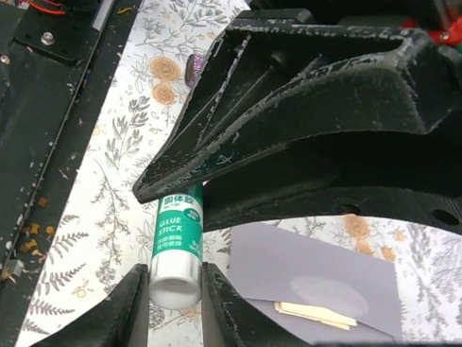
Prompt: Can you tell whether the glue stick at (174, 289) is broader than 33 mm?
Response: No

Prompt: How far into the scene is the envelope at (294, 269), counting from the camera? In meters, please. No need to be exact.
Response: 0.45

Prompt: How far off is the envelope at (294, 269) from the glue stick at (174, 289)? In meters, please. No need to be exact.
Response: 0.33

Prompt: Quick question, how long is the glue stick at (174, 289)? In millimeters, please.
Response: 46

